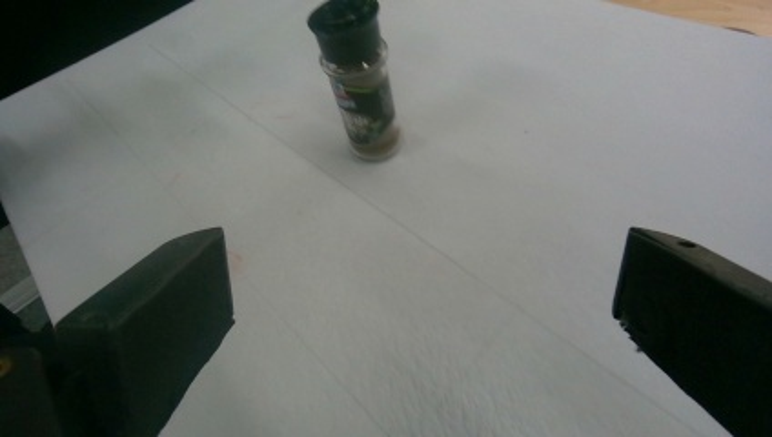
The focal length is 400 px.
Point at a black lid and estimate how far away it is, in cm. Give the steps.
Location: (345, 20)
Edge pixels: (315, 32), (379, 32)
Size in pixels = 379 - 315 = 64 px
Physical size ≈ 3.6 cm
Distance from the camera = focal length × physical size / size in pixels = 400 × 3.6 / 64 = 22.5 cm
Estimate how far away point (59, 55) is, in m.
0.478
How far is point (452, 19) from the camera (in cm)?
39.0
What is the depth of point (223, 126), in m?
0.349
